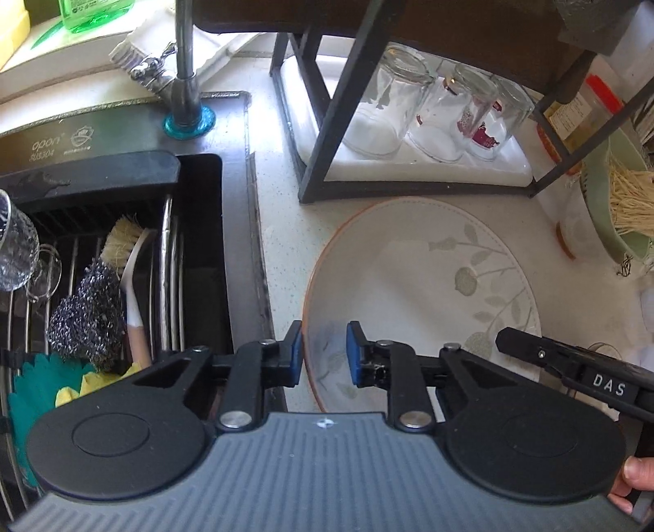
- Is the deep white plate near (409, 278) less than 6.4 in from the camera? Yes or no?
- no
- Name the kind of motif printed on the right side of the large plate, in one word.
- Leaves
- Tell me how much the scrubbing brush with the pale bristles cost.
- Can't tell from the photo.
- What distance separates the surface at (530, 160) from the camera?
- 13.8 in
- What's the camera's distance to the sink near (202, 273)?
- 7.7 in
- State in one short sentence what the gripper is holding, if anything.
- The gripper isn't holding anything.
